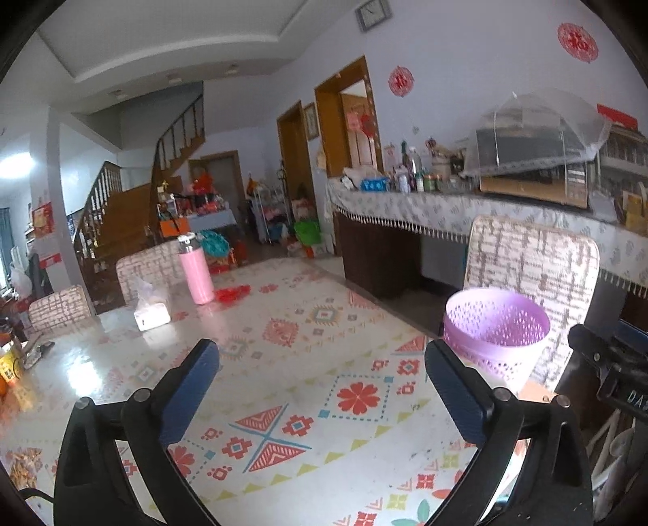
(1) I want to know how far the spot at pixel x=184, y=236 is from the camera.
A) 0.6m
B) 0.8m
Solution: A
(2) distance camera the spot at pixel x=329, y=239
A) 1.2m
B) 2.3m
C) 1.7m
D) 3.3m
Solution: D
(3) Give me the range from the camera to the spot at pixel x=497, y=337. A rough figure will do.
Solution: 0.4m
(4) From where this photo was taken, how far away is the spot at pixel x=495, y=207?
A) 0.5m
B) 1.3m
C) 0.8m
Solution: C
(5) how far away is the spot at pixel x=215, y=250 from the camera in this shot
A) 3.9m
B) 6.2m
C) 2.5m
Solution: C
(6) What's the camera depth reading for the spot at pixel x=389, y=246?
A) 0.9m
B) 1.7m
Solution: B
